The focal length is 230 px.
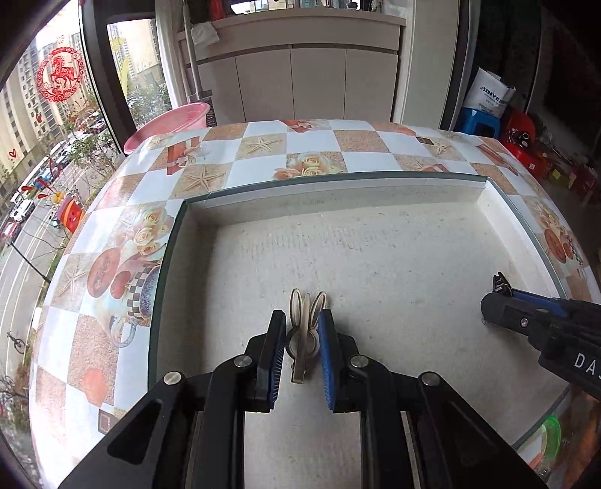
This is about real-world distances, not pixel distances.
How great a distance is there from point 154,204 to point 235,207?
0.109m

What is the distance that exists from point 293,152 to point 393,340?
222 mm

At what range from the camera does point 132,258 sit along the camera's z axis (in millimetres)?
163

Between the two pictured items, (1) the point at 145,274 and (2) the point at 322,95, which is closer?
(1) the point at 145,274

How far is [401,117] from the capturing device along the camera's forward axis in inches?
41.01

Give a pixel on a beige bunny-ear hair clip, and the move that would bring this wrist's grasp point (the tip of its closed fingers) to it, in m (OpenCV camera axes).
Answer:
[305, 331], offset (0.002, 0.006, -0.008)

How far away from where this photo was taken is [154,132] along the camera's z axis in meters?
0.788

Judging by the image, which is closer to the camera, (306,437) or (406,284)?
(306,437)

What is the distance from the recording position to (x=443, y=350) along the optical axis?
0.116 m

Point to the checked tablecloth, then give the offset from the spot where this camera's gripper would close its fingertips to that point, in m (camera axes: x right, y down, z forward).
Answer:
(263,142), offset (-0.051, -0.184, 0.141)

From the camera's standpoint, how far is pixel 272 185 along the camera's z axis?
0.165m

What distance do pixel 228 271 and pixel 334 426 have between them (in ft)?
0.395

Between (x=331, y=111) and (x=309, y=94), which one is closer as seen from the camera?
(x=309, y=94)

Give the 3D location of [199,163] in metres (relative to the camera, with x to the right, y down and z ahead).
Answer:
(-0.127, -0.115, 0.247)

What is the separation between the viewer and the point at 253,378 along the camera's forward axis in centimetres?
7.2

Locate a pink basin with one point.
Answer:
[168, 124]

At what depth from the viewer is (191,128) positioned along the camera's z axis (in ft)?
2.138

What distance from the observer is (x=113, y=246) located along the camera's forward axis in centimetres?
16.9

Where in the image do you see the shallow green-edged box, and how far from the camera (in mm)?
[375,180], 169 mm

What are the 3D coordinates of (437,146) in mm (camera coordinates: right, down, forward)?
(194, -160, 267)

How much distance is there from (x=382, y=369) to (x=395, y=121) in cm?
143.8
